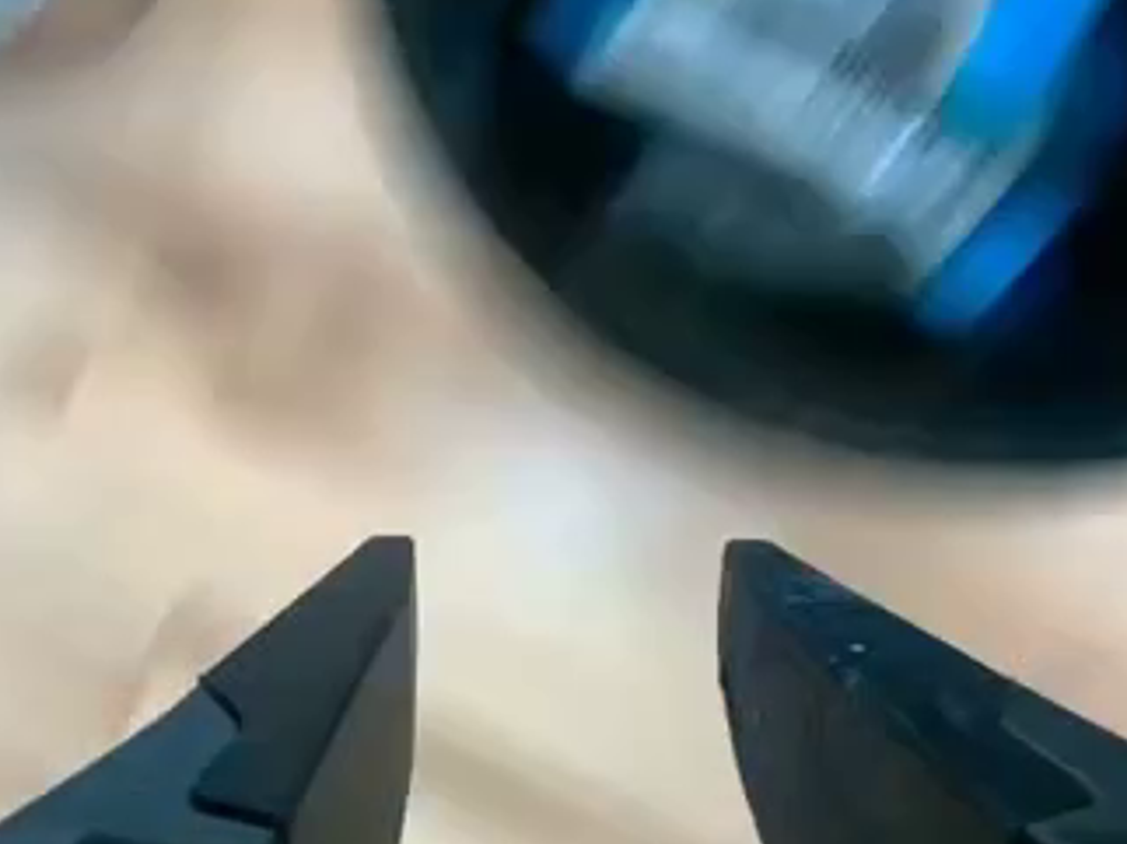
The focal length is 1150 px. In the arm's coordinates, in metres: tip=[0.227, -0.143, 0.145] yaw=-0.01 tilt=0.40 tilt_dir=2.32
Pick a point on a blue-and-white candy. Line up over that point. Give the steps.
Blue-and-white candy: at (883, 15)
Going straight down, the gripper lands at: (725, 442)
Gap right in the image ~ 0.029 m
Gap up in the image ~ 0.074 m
Image right, in the arm's axes = (cos(yaw), sin(yaw)) = (cos(-0.01), sin(-0.01)) = (1.000, -0.010)
Image up, in the arm's axes = (-sin(yaw), cos(yaw)) = (0.010, 1.000)
Move = gap right * image right + gap up * image up = 0.029 * (1.000, -0.010) + 0.074 * (0.010, 1.000) = (0.030, 0.074) m
Target = tip + move = (0.227, -0.143) + (0.030, 0.074) = (0.257, -0.069) m
Length of the move = sqrt(0.030**2 + 0.074**2) = 0.080 m
Lined up before the move (within 0.02 m)? 0.080 >= 0.02, so no
